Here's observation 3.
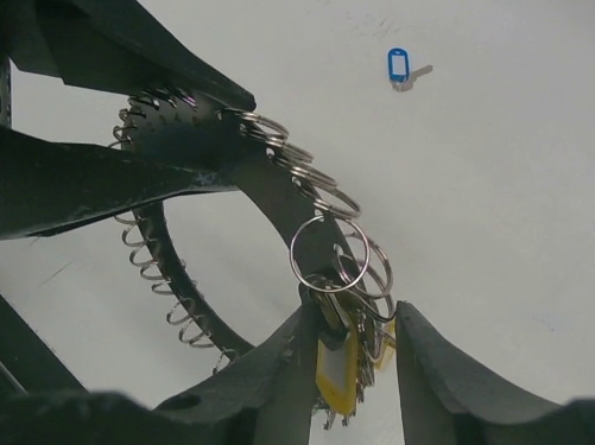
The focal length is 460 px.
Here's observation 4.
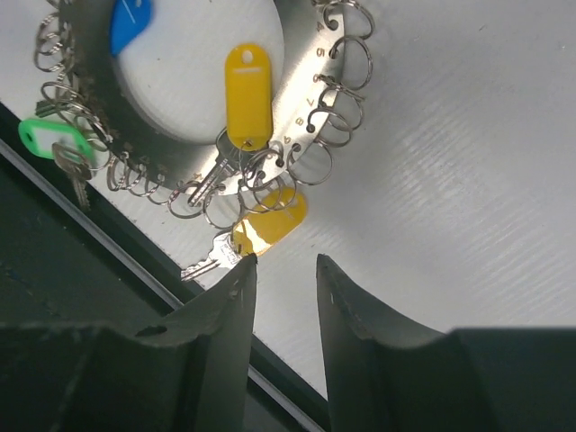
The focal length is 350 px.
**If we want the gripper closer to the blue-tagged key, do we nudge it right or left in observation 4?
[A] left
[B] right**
A

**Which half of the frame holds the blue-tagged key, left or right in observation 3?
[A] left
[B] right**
B

